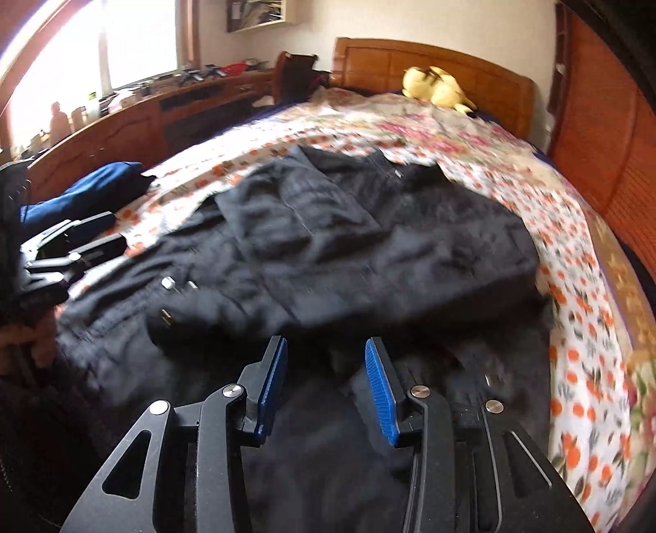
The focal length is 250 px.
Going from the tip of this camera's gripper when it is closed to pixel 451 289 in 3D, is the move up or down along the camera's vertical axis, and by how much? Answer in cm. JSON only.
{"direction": "up", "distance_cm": 2.9}

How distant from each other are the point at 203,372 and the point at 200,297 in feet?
0.195

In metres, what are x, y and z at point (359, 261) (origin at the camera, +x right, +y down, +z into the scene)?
(0.033, -0.019, 0.255)

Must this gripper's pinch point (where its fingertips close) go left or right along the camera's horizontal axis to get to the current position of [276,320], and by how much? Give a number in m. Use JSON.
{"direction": "left", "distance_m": 0.037}

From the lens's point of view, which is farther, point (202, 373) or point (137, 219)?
point (137, 219)

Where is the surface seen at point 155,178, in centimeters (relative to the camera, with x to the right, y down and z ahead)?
(-42.5, -25.2, 48.2)

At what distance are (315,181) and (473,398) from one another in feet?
1.170

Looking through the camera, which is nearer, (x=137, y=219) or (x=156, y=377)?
(x=156, y=377)

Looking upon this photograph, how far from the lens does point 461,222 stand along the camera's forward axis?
327 mm

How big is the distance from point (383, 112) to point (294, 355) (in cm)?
127.6

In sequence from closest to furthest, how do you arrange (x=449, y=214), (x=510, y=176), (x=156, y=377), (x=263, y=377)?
(x=263, y=377) < (x=156, y=377) < (x=449, y=214) < (x=510, y=176)

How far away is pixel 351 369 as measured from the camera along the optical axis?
17.7cm

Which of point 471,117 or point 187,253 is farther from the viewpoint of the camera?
point 471,117

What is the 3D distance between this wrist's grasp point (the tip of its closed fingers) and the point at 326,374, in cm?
5.6

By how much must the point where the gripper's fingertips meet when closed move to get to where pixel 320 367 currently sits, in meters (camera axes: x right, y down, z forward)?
(-0.006, 0.028, 0.049)

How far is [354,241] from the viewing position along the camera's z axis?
0.273 m

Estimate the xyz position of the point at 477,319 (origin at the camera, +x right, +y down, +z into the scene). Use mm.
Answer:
(137, 35, 197)

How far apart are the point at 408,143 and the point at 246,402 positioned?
31.29 inches

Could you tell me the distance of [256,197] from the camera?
0.361m

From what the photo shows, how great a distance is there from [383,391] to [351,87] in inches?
73.59

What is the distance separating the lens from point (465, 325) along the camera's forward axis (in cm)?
19.6

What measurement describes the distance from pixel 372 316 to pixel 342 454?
0.099 metres

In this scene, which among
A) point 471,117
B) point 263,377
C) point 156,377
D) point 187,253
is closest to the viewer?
point 263,377

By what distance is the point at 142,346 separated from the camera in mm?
168

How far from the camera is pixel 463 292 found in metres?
0.187

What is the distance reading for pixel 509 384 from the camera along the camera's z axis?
0.160 metres

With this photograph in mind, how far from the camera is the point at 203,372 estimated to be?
0.548 ft
